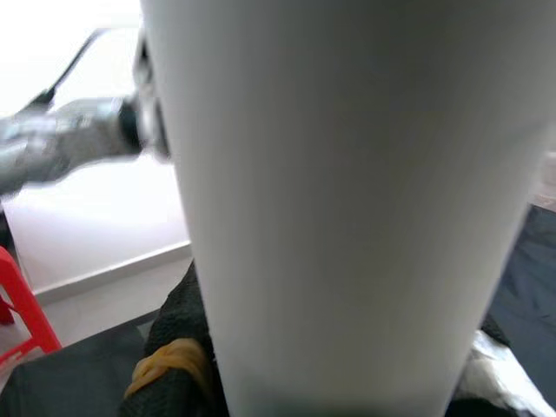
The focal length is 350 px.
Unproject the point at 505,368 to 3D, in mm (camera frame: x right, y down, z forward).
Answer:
(42, 31, 66)

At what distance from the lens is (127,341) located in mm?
356

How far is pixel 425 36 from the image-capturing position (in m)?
0.04

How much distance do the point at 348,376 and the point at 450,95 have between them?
1.85 inches

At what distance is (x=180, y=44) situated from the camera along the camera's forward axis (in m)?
0.04

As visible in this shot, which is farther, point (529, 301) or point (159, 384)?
point (529, 301)

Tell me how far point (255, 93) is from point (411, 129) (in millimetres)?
19

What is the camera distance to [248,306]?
0.06m

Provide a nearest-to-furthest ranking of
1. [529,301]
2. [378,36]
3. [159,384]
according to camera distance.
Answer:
[378,36]
[159,384]
[529,301]

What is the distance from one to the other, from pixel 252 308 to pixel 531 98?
48 mm

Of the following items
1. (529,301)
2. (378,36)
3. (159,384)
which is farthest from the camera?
(529,301)

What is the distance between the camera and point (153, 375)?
0.206 feet

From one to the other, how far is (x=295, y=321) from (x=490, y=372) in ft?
0.13

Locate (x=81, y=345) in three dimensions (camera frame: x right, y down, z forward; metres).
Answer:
(-0.194, 0.139, 0.340)

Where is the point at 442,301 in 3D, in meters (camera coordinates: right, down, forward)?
(0.025, 0.015, 0.053)

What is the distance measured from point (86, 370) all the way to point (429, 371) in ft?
1.20

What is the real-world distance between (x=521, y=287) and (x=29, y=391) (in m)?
0.57

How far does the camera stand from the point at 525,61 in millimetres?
40

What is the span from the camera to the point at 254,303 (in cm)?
5.6

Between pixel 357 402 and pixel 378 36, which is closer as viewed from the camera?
pixel 378 36

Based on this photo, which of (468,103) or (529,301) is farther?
(529,301)

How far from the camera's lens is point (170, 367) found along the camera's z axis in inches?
2.51

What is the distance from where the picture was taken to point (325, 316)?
53 millimetres
